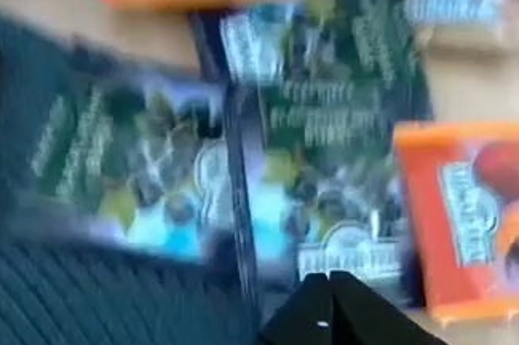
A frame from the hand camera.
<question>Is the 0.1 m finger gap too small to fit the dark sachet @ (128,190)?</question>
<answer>No</answer>
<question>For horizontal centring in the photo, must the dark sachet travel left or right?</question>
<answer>Right</answer>
